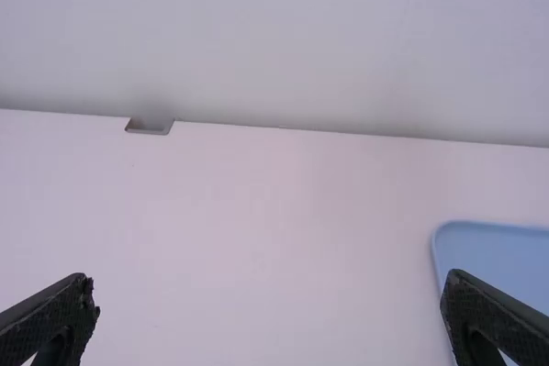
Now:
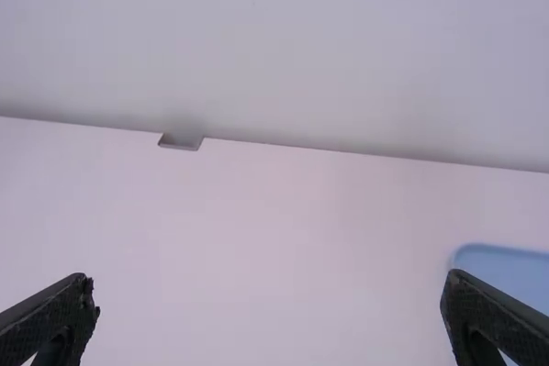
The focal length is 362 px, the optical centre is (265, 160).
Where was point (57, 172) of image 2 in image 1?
[16, 164]
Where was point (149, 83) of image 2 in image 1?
[112, 64]
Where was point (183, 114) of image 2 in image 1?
[151, 96]
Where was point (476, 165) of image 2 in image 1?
[456, 140]
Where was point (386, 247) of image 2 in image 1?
[366, 227]
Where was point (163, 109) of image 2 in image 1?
[130, 92]
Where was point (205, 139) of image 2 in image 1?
[175, 123]
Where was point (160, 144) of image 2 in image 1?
[127, 129]
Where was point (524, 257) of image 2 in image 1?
[504, 231]
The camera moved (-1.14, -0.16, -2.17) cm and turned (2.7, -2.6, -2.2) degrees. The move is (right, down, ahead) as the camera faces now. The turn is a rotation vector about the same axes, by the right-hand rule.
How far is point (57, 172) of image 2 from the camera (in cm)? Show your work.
Same point in image 1: (16, 164)
Lens distortion: small
Corrected for the turn = (16, 164) rotated by (-2.7, 2.6, 2.2) degrees = (39, 172)
Shift in x = 39 − 57 = -18 px
Pixels from centre = 39 − 265 = -226 px
Depth = (focal length × move right − pixels from centre × move ahead) ÷ shift = (362 × (-1.14) − (-226) × (-2.17)) ÷ (-18) = (-412.68 − 490.42) ÷ (-18) = -903.1 ÷ (-18) = 50.2 cm
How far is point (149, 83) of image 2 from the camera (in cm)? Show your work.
Same point in image 1: (112, 64)
Lens distortion: small
Corrected for the turn = (112, 64) rotated by (-2.7, 2.6, 2.2) degrees = (136, 78)
Shift in x = 136 − 149 = -13 px
Pixels from centre = 136 − 265 = -129 px
Depth = (focal length × move right − pixels from centre × move ahead) ÷ shift = (362 × (-1.14) − (-129) × (-2.17)) ÷ (-13) = (-412.68 − 279.93) ÷ (-13) = -692.61 ÷ (-13) = 53.3 cm
